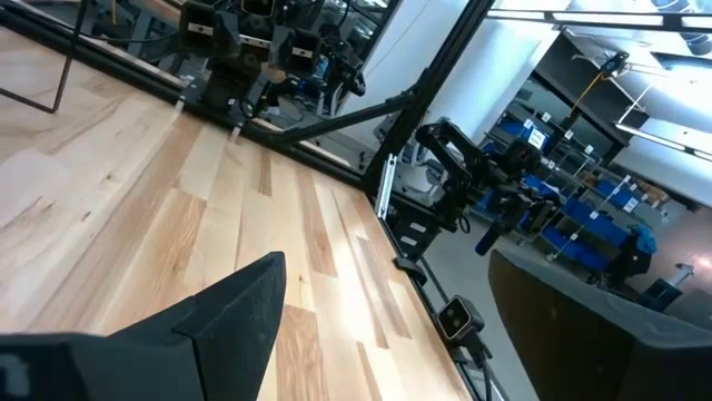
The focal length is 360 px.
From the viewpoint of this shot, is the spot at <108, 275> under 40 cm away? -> yep
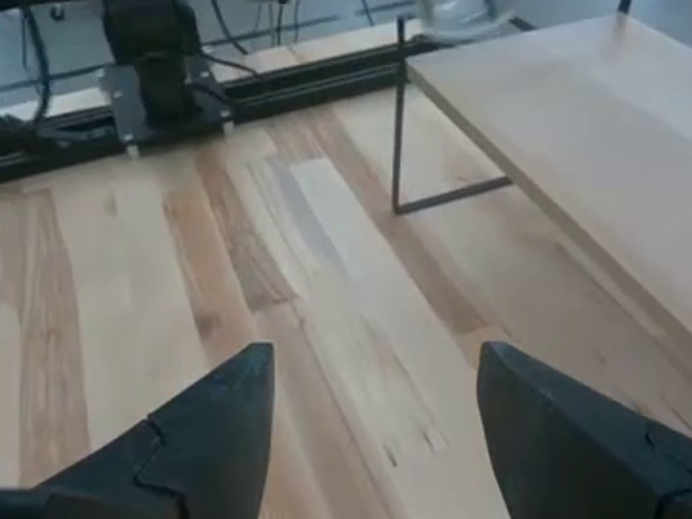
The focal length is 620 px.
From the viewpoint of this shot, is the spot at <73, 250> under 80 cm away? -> yep
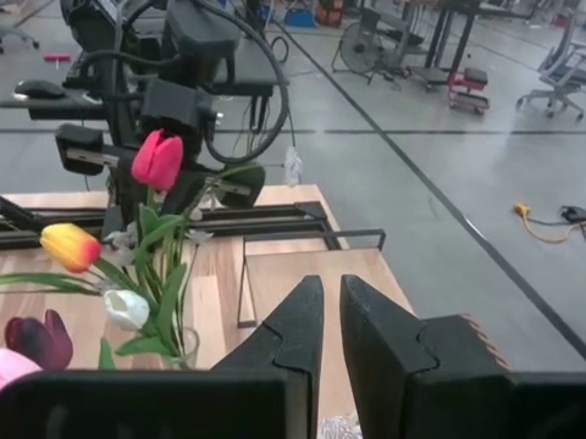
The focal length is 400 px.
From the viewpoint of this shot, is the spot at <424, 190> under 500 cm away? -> yep
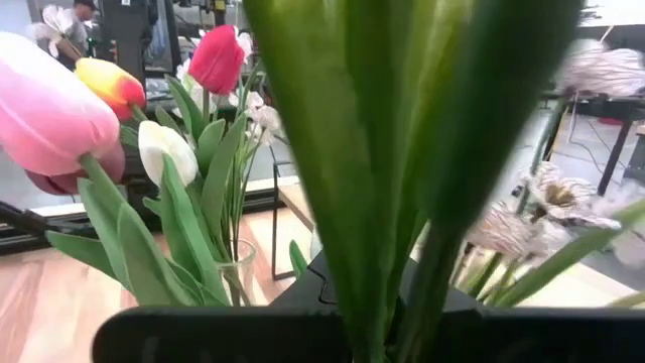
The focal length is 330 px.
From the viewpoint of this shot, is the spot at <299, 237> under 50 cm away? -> nope
